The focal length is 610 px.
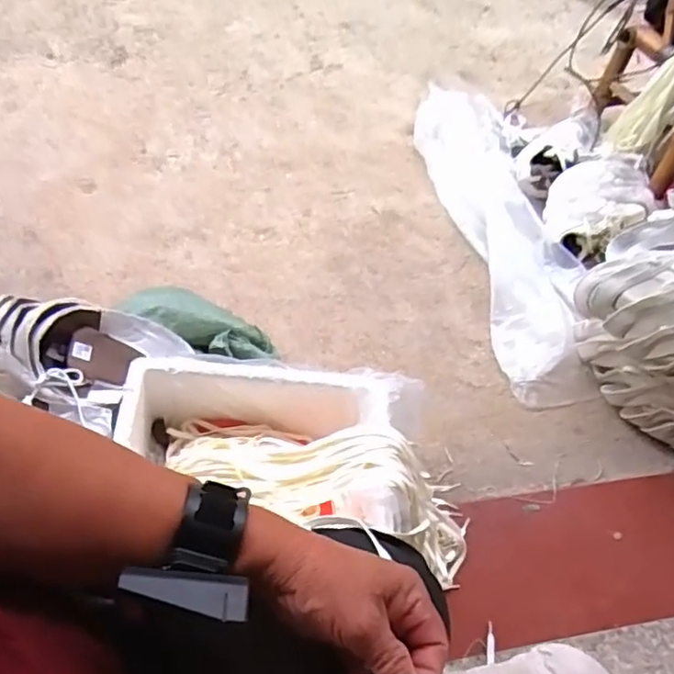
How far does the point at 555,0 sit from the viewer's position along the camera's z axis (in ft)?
6.028

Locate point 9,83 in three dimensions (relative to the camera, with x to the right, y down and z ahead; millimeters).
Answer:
(-785, -577, 1560)

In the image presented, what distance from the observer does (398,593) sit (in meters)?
0.335

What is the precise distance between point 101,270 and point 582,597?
0.983 meters

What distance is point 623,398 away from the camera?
1.030 meters

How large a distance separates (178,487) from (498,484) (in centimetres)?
69.4

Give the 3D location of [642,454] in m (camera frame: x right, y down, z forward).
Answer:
(0.501, 0.207, 1.003)

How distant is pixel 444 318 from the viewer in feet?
3.784

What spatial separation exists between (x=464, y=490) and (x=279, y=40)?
4.172 ft

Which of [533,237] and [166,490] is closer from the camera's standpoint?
[166,490]

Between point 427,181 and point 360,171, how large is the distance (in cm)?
14.5

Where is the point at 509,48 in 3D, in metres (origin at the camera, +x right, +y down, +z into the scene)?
(0.430, -0.695, 1.719)

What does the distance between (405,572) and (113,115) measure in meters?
1.446

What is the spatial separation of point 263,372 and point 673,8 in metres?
1.147

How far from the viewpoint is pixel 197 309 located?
1006 mm

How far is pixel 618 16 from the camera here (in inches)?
59.04

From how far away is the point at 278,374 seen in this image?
0.807 metres

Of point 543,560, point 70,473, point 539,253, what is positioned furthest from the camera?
point 539,253

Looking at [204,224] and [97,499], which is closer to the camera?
[97,499]

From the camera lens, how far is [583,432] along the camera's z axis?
1.023 metres

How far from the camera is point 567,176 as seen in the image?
1.292 metres

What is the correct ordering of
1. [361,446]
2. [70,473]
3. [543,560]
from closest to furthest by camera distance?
[70,473]
[361,446]
[543,560]

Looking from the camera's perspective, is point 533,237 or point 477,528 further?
point 533,237
